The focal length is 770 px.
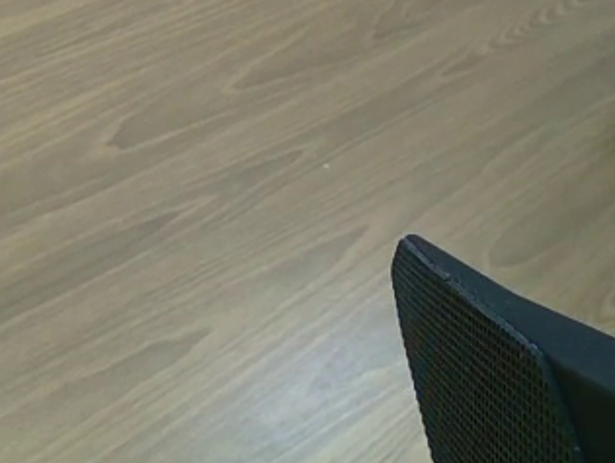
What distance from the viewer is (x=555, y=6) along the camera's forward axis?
0.696m

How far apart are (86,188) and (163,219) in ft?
0.185

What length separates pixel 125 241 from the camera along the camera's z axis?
1.617 feet

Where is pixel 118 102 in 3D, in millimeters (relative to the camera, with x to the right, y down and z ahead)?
(-139, -94, 543)

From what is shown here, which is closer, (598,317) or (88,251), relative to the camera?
(88,251)

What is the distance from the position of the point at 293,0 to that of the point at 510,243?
0.853ft

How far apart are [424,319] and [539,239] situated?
0.457 metres

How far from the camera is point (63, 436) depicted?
0.429 meters

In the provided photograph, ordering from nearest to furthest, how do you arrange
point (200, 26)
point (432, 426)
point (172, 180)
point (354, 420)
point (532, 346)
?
point (532, 346) < point (432, 426) < point (354, 420) < point (172, 180) < point (200, 26)

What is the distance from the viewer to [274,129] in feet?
1.846

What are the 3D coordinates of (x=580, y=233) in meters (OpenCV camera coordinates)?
(0.193, 0.000, 0.579)

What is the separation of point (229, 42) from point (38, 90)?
0.155 metres

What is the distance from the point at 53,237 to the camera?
1.583 feet

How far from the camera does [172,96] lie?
55.6 centimetres

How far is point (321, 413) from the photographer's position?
471 mm

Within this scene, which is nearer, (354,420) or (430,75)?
(354,420)

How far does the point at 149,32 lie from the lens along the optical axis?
581 millimetres

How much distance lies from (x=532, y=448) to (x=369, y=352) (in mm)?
407

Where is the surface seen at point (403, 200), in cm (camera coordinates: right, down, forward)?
(6.6, -2.3, 55.8)

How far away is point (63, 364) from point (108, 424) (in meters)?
0.045

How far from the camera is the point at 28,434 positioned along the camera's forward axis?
42.4 cm

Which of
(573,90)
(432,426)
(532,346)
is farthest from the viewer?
(573,90)
